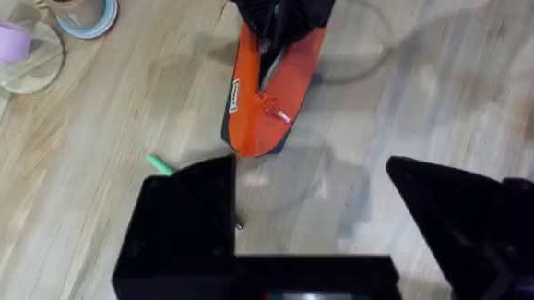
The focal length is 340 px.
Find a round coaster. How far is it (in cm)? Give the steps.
Position in the image: (27, 77)
Edge pixels: (9, 91), (52, 30)
Apparent size = sqrt((52 - 9)**2 + (91 - 30)**2) = 75 px
Real size ~ 9.8 cm
Distance = focal length * real size / apparent size = 340 * 9.8 / 75 = 44.4 cm
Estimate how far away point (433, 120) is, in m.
0.404
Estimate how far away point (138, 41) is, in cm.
44.5
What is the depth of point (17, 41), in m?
0.351
